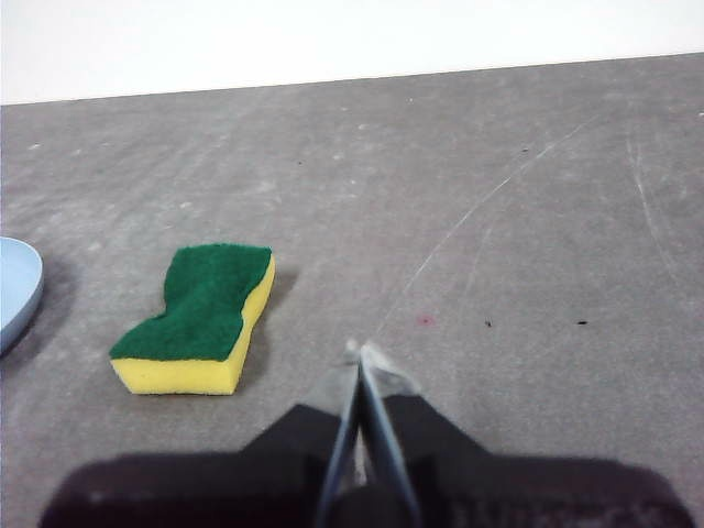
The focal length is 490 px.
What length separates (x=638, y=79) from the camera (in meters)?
0.609

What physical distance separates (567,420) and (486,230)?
171 mm

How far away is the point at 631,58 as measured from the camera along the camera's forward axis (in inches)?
26.93

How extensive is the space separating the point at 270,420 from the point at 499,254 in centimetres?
19.3

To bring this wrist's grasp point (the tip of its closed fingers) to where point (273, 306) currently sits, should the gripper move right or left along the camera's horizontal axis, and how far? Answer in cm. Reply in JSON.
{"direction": "left", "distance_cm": 5.8}

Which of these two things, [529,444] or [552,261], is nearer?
[529,444]

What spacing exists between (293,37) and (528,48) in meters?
0.330

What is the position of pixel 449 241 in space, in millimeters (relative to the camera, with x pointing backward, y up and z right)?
(-369, 16, 66)

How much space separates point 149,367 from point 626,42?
71.5 cm

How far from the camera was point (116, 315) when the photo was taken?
338 mm

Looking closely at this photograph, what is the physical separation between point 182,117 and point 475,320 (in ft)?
1.755

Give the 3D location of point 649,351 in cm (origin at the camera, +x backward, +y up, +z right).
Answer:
(-26.6, -4.7, 15.4)

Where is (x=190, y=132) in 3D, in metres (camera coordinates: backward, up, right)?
(-0.619, 0.162, -0.211)

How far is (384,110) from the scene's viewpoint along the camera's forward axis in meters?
0.616

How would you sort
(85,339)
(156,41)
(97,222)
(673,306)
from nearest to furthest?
(673,306) → (85,339) → (97,222) → (156,41)

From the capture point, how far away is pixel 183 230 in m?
0.421

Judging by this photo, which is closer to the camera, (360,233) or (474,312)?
(474,312)

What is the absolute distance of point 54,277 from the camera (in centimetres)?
38.2

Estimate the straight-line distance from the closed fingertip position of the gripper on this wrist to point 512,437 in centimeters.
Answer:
13.5

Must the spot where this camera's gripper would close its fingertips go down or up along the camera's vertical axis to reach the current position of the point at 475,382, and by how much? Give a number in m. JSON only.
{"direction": "down", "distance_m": 0.037}

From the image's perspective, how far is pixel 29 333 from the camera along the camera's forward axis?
1.083ft

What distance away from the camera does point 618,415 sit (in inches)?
9.33

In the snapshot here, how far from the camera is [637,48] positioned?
673mm

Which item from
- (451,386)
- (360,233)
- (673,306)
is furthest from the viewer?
(360,233)

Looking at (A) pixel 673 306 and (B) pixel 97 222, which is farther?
(B) pixel 97 222

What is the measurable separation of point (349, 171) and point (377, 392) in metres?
0.401

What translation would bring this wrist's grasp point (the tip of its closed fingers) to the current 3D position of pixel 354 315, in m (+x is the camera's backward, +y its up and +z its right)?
(-0.179, -0.007, -0.004)
